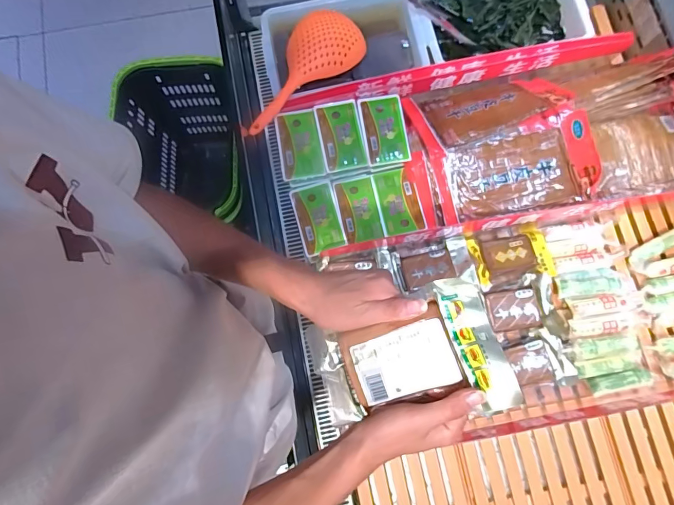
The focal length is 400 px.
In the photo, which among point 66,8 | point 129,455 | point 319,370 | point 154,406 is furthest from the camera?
point 66,8

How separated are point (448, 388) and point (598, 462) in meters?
0.68

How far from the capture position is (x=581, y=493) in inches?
31.23

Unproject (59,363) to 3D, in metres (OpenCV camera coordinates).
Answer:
(-0.130, 0.052, 0.188)

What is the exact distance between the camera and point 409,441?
36.6 cm

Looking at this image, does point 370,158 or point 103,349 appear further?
point 370,158

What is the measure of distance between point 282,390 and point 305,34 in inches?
27.98

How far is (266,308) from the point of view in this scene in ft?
1.71

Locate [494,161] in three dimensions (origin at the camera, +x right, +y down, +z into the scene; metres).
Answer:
(0.309, -0.179, 0.783)

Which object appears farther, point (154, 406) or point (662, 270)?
point (662, 270)

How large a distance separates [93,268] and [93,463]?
10.8 centimetres

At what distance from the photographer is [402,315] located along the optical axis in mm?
375

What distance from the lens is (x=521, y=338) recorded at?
810 mm

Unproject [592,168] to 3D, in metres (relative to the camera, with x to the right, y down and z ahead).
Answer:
(0.479, -0.158, 0.750)

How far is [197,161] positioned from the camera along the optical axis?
156.0 centimetres

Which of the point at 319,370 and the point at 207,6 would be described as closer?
the point at 319,370

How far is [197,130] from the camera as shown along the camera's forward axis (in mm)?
1486

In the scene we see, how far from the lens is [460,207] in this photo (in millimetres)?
818

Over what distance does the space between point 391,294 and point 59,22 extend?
2048 millimetres

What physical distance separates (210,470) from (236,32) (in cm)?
90.8

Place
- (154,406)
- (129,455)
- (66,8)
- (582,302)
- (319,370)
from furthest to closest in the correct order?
(66,8)
(582,302)
(319,370)
(154,406)
(129,455)

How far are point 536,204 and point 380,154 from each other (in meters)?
0.32

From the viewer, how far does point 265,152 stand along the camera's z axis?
34.25 inches
